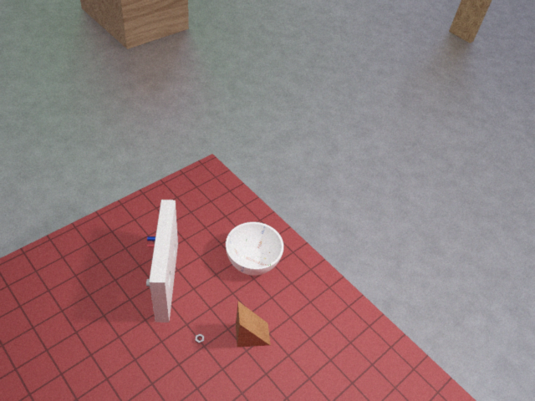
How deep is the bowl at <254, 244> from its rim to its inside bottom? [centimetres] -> 6cm
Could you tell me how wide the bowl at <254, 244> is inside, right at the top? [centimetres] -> 12cm
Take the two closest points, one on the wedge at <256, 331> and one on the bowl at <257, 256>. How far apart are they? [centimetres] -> 9cm
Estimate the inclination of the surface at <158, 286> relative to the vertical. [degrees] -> 0 deg
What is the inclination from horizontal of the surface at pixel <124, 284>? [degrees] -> 0 deg
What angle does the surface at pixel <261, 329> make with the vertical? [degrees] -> 35 deg
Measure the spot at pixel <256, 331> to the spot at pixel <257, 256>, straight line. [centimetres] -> 21cm
